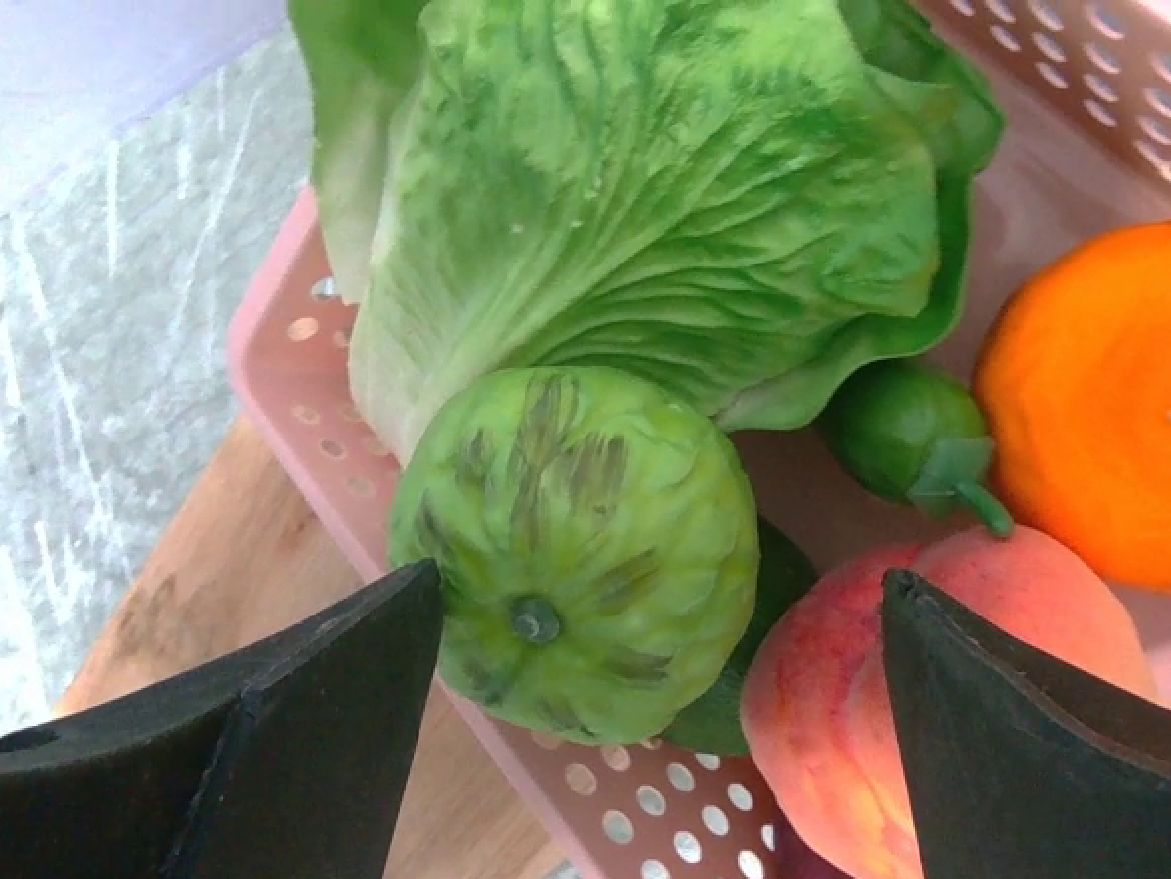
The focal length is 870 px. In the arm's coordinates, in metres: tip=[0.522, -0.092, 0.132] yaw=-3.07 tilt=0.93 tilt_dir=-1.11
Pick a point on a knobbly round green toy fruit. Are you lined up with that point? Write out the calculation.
Knobbly round green toy fruit: pixel (571, 502)
Spot straight below the gripper: (656, 581)
Gap right in the picture ≈ -0.007 m
Gap up in the picture ≈ 0.015 m
Picture right, in the arm's axes = (cos(yaw), sin(yaw)) = (cos(-3.07), sin(-3.07)) = (-0.997, -0.072)
Picture up, in the arm's axes = (-sin(yaw), cos(yaw)) = (0.072, -0.997)
Move = gap right * picture right + gap up * picture up = -0.007 * (-0.997, -0.072) + 0.015 * (0.072, -0.997) = (0.008, -0.014) m
Goal = tip + move = (0.522, -0.092) + (0.008, -0.014) = (0.530, -0.106) m
Distance to move = sqrt(0.008^2 + (-0.014)^2) = 0.016 m
Lined up (within 0.02 m)? 0.016 < 0.02, so yes
